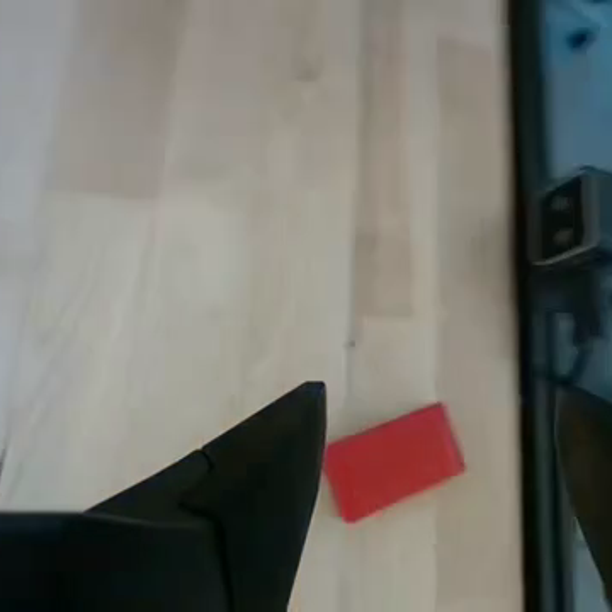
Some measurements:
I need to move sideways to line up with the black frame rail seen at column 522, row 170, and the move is 0.068 m right.
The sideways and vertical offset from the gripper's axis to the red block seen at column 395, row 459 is 0.007 m left and 0.090 m down.
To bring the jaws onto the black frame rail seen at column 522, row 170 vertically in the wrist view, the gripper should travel 0.023 m up.
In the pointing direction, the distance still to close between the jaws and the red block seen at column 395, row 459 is 0.111 m.
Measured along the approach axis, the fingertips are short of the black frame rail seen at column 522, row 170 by 0.235 m.
